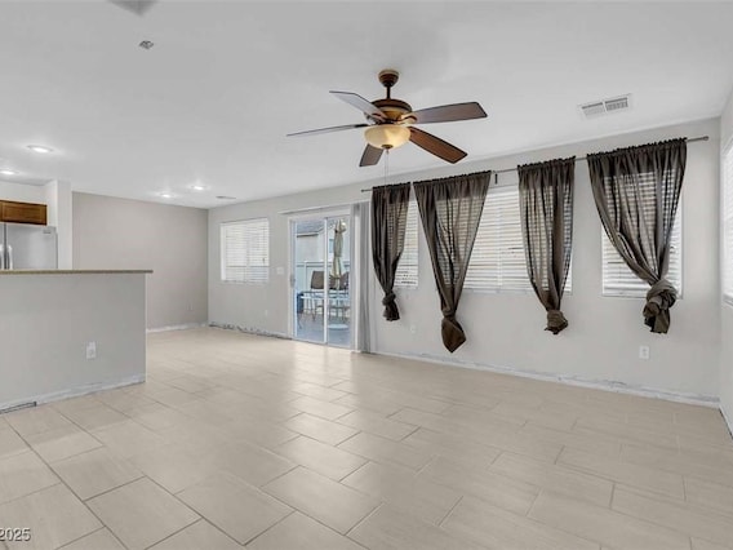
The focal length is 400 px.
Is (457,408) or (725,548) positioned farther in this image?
(457,408)

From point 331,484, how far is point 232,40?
8.83 ft

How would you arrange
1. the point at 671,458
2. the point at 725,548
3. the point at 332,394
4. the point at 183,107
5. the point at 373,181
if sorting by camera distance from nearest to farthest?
the point at 725,548 → the point at 671,458 → the point at 183,107 → the point at 332,394 → the point at 373,181

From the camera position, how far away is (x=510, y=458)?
265 cm

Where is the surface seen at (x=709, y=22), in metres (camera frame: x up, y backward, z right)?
(1.41, -2.23, 1.92)

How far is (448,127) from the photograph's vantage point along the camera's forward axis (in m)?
3.85

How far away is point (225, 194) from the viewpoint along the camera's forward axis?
7.22 meters

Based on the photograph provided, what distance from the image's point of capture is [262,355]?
19.1 feet

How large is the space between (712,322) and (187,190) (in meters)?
7.22

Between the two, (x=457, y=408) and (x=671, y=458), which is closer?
(x=671, y=458)

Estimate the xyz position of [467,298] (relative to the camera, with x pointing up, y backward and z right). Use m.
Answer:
(-0.30, -5.06, 1.29)

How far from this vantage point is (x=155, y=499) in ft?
7.15

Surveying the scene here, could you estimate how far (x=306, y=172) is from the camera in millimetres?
5642

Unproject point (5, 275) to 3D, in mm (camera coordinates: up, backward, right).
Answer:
(-6, -3540, -3147)

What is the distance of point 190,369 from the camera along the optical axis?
16.3ft

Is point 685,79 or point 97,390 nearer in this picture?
point 685,79

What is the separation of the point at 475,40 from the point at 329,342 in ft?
16.9

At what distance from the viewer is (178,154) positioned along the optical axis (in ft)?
15.6

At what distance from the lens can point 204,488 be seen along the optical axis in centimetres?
229

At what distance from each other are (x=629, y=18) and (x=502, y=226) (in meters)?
2.75

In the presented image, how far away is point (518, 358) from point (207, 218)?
7.11m

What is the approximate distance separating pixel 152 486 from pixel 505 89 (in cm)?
357

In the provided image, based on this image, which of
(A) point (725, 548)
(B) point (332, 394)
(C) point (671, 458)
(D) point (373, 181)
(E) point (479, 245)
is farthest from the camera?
(D) point (373, 181)
